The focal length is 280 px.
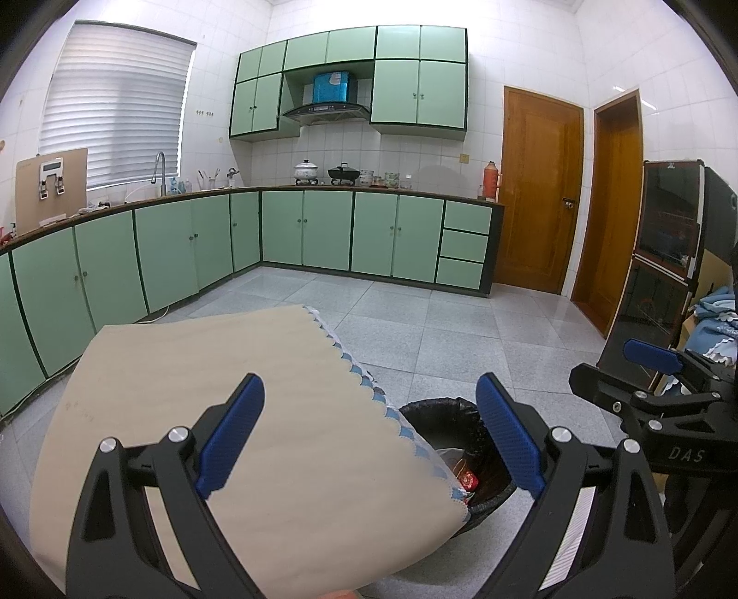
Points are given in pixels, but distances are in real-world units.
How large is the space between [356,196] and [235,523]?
7.525 feet

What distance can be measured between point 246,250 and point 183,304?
83.2 centimetres

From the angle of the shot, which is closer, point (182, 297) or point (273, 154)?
point (182, 297)

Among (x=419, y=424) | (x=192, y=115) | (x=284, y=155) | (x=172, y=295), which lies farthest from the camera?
(x=284, y=155)

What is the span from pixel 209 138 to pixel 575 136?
12.077 ft

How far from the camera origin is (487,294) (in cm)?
223.5

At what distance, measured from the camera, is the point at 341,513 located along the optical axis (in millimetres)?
219

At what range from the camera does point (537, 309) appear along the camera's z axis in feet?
6.88

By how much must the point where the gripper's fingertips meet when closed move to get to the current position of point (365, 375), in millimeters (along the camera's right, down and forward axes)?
(-11, 79, 302)

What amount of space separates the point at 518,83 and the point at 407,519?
10.608ft

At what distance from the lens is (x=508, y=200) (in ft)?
7.86

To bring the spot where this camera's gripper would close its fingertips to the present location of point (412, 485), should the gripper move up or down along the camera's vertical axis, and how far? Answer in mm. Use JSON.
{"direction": "down", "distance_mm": 160}

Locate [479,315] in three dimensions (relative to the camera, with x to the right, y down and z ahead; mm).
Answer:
(770, 97, 1934)

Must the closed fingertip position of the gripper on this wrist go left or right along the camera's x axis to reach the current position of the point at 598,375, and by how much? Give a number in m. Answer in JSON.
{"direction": "right", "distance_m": 0.111}

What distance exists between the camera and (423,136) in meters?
2.34

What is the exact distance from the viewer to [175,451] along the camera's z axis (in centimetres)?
6.0

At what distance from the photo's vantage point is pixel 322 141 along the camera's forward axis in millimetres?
2620

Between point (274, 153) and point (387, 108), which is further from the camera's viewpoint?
point (274, 153)

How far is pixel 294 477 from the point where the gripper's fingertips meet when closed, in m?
0.21

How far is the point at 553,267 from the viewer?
8.189ft

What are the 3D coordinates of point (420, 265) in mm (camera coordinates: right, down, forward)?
(396, -297, 2291)

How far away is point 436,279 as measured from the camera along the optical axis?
7.555 feet

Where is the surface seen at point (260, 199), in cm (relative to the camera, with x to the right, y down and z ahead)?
(-105.9, -97.4, 242.3)

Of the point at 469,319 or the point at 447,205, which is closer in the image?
the point at 469,319

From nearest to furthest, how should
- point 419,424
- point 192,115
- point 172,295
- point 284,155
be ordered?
1. point 419,424
2. point 172,295
3. point 192,115
4. point 284,155

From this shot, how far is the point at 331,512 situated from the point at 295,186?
2.52 m

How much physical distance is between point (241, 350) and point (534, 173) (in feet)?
9.38
